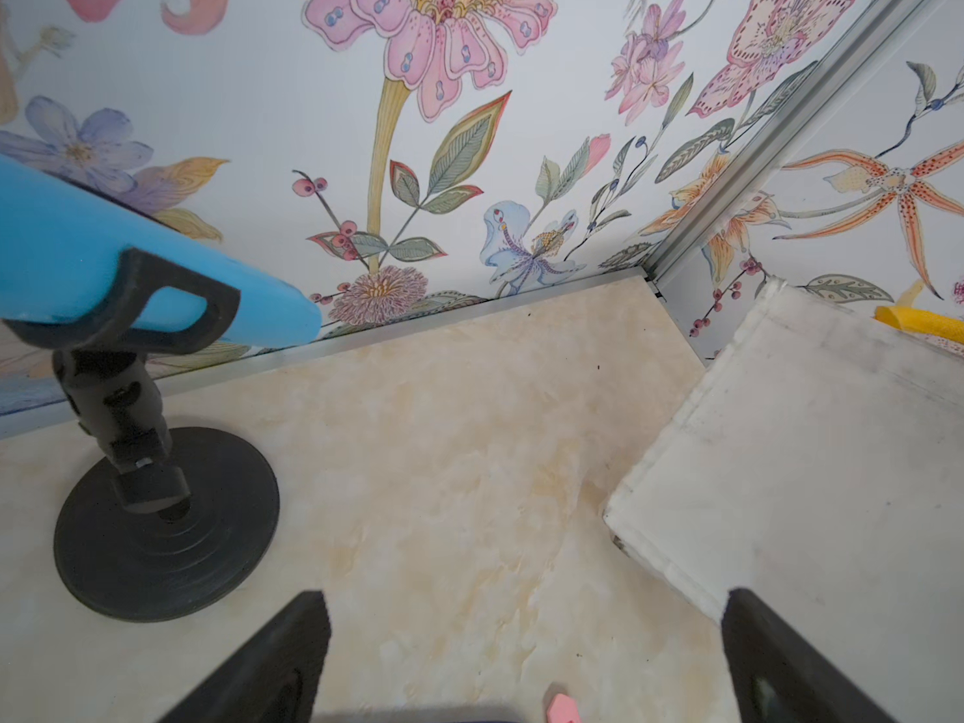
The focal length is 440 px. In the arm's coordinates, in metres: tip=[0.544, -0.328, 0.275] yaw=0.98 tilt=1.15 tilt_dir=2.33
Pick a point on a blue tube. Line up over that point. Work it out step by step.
Blue tube: at (19, 241)
Where the gripper would land: (357, 678)
Offset right in the picture ≈ -0.118 m
Offset up in the picture ≈ 0.061 m
Picture right, in the arm's axes = (cos(yaw), sin(yaw)) = (cos(0.98), sin(0.98)) = (0.557, 0.830)
Picture up, in the arm's axes = (-sin(yaw), cos(yaw)) = (-0.830, 0.557)
Move = offset right × picture right + offset up × picture up = -0.118 × (0.557, 0.830) + 0.061 × (-0.830, 0.557) = (-0.116, -0.064) m
Goal = tip + move = (0.544, -0.328) + (-0.116, -0.064) = (0.428, -0.392) m
Distance to move = √((-0.116)² + (-0.064)²) = 0.132 m
Already lined up (within 0.02 m)? 0.132 ≥ 0.02, so no
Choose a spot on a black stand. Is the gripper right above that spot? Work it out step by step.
Black stand: at (163, 496)
Where the gripper would land: (357, 678)
Offset right in the picture ≈ -0.104 m
Offset up in the picture ≈ 0.049 m
Picture right, in the arm's axes = (cos(yaw), sin(yaw)) = (cos(0.98), sin(0.98)) = (0.557, 0.830)
Picture up, in the arm's axes = (-sin(yaw), cos(yaw)) = (-0.830, 0.557)
Move = offset right × picture right + offset up × picture up = -0.104 × (0.557, 0.830) + 0.049 × (-0.830, 0.557) = (-0.099, -0.059) m
Goal = tip + move = (0.544, -0.328) + (-0.099, -0.059) = (0.445, -0.387) m
Distance to move = √((-0.099)² + (-0.059)²) = 0.115 m
Lined up (within 0.02 m)? 0.115 ≥ 0.02, so no
